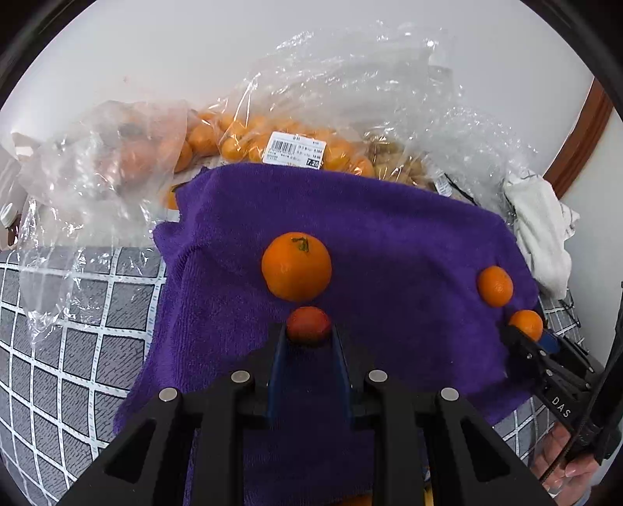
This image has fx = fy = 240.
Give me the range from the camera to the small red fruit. approx. 114 mm
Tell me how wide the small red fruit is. approx. 22 mm
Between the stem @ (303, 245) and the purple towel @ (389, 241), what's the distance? approx. 101 mm
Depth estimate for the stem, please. approx. 135 mm
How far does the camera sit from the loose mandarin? approx. 173 mm
